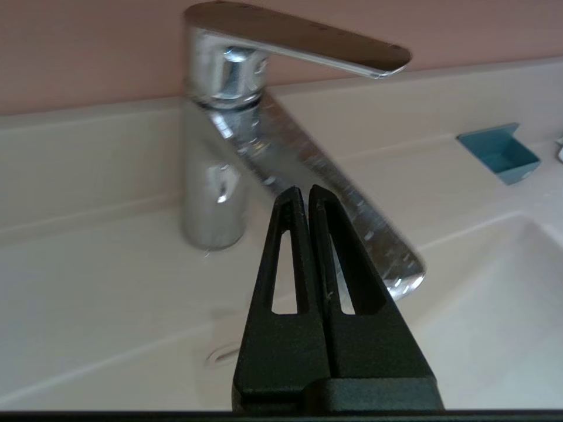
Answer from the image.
- In this photo, does pixel column 146, row 271 lie less than 60 centimetres from the point the shot was taken from?
1. No
2. Yes
- 2. Yes
- In this photo, does pixel column 449, row 393 lie less than 20 centimetres from the point the shot was taken from?
1. Yes
2. No
- 2. No
- In this photo, does pixel column 20, row 225 lie less than 50 centimetres from the point the shot was taken from?
1. Yes
2. No
- 1. Yes
- In this photo, does pixel column 138, row 196 lie less than 10 centimetres from the point the shot was taken from?
1. Yes
2. No
- 2. No
- In this photo, does pixel column 130, row 323 lie less than 57 centimetres from the point the shot was taken from?
1. Yes
2. No
- 1. Yes
